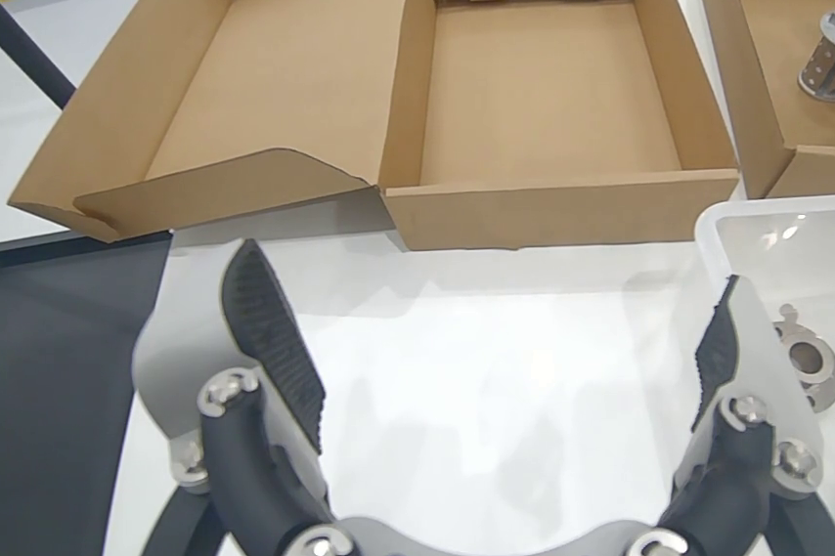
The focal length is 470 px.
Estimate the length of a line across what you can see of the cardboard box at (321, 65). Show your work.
Actual size ≈ 45.5 cm
Edges: (99, 59), (705, 76)
Apparent size = √((705 - 99)² + (76 - 59)²) = 606 px
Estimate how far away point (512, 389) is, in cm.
27.6
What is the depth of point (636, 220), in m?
0.30
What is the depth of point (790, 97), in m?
0.37
